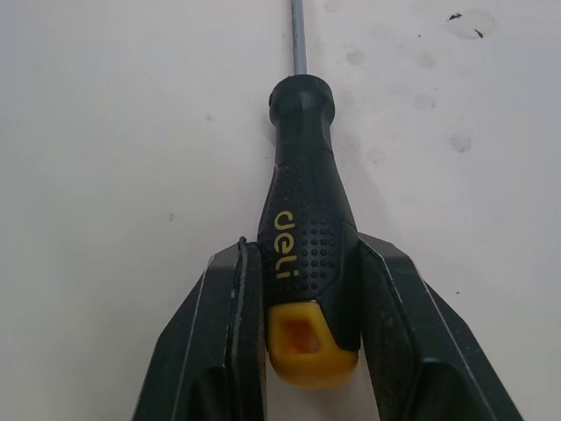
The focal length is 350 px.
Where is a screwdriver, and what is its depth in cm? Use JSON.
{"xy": [307, 234], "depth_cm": 8.0}
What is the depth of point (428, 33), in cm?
12.1
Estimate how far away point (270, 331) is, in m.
0.08
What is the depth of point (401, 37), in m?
0.12
